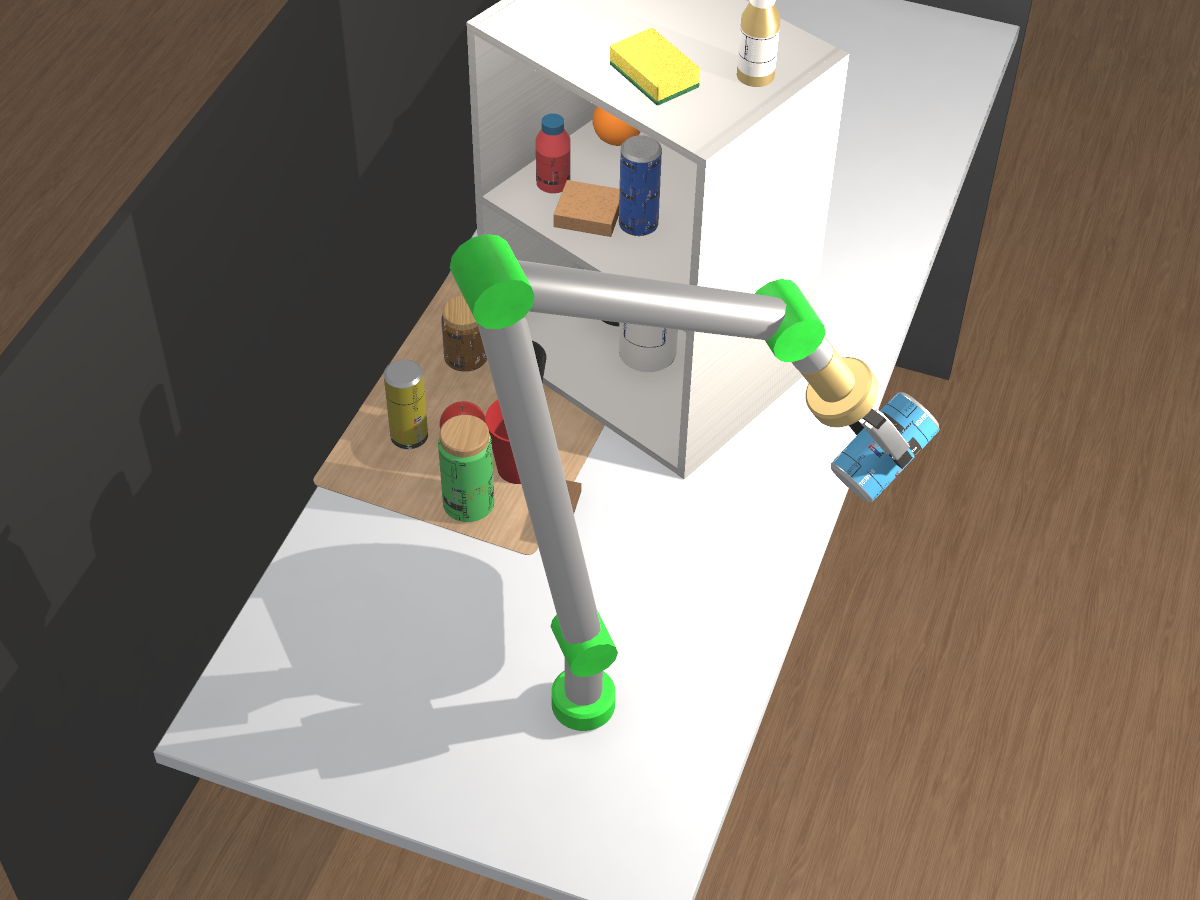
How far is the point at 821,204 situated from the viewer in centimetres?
248.8

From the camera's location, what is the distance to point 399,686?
2.387 meters

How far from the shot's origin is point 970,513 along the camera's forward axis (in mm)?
3745

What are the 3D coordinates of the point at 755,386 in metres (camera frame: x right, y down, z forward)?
(0.216, -0.088, 2.636)

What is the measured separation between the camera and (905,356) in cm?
397.8

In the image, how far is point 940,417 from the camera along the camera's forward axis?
3.913 m

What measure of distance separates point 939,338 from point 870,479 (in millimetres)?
1788

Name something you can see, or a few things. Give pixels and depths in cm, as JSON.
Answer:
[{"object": "sponge", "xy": [654, 66], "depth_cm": 225.4}, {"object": "box", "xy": [587, 208], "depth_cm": 251.1}]

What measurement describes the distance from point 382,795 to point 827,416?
70.9 cm

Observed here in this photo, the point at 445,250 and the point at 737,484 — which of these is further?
the point at 445,250

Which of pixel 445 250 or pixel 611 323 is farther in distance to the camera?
pixel 445 250

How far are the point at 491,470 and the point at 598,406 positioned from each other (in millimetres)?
241

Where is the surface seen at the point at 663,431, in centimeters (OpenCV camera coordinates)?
(8.9, -2.6, 265.6)

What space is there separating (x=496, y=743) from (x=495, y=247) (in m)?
0.795

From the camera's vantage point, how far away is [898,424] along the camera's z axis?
2184 mm

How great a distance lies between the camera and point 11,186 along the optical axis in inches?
171.37

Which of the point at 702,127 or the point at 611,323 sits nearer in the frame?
the point at 702,127

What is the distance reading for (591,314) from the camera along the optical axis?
1834 millimetres
